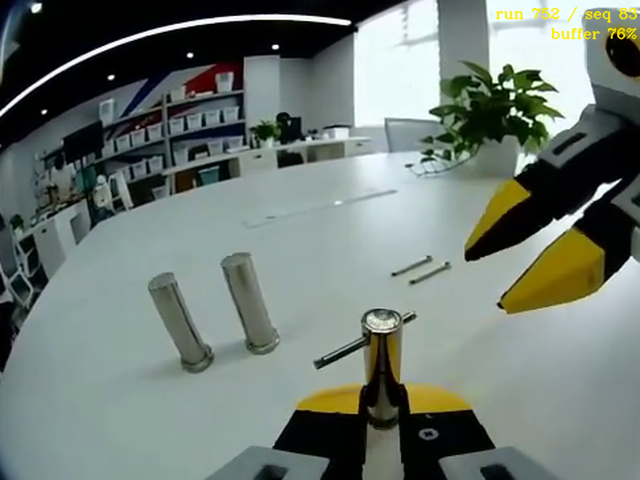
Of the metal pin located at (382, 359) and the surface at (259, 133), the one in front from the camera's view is the metal pin located at (382, 359).
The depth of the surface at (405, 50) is 2.98 meters.
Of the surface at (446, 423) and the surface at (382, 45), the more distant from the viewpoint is the surface at (382, 45).
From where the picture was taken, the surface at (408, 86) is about 3.12 meters away.
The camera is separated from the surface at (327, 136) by 3.71 meters.
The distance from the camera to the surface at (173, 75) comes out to 4.07 meters.
